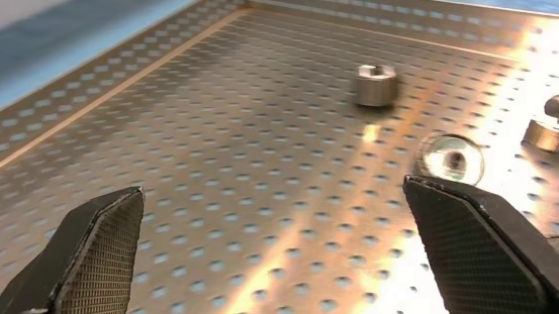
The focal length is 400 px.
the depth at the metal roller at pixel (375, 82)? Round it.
Approximately 12 inches.
